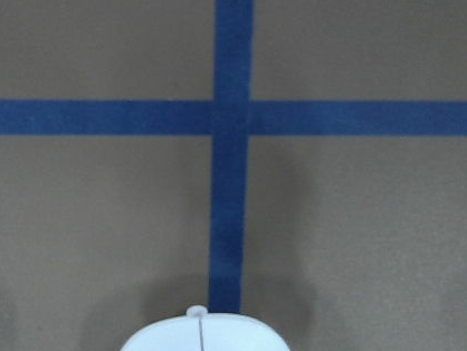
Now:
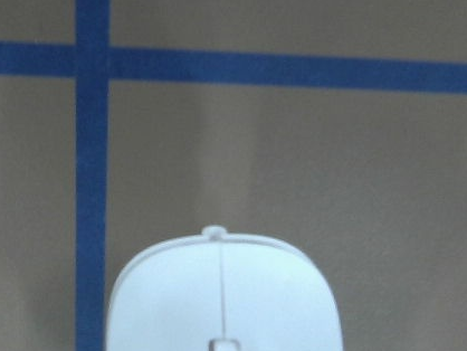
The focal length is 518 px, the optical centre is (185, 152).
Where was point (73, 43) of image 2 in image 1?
[210, 98]
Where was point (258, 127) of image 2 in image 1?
[412, 182]
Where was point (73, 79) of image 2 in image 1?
[210, 135]
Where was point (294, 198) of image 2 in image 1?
[450, 258]
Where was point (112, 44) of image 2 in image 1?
[253, 97]
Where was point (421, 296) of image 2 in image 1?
out of view
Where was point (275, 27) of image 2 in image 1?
[434, 71]
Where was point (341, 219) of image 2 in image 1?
out of view
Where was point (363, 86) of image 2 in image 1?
out of view
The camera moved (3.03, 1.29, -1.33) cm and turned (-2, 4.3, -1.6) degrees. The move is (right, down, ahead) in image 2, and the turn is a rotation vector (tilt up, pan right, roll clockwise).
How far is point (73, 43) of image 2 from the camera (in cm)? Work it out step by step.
Same point in image 1: (210, 98)
Lens distortion: small
Without the rotation = (210, 98) rotated by (2, -4.3, 1.6) degrees = (173, 80)
Parallax in x = 173 - 73 = 100 px
Pixels from centre = 173 - 185 = -12 px
Depth = (focal length * move right - pixels from centre * move ahead) / parallax = (518 * 3.03 - (-12) * (-1.33)) / 100 = (1569.54 - 15.96) / 100 = 1553.58 / 100 = 15.5 cm
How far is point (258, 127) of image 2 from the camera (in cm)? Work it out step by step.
Same point in image 1: (412, 182)
Lens distortion: small
Without the rotation = (412, 182) rotated by (2, -4.3, 1.6) degrees = (366, 169)
Parallax in x = 366 - 258 = 108 px
Pixels from centre = 366 - 185 = 181 px
Depth = (focal length * move right - pixels from centre * move ahead) / parallax = (518 * 3.03 - 181 * (-1.33)) / 108 = (1569.54 - (-240.73)) / 108 = 1810.27 / 108 = 16.8 cm
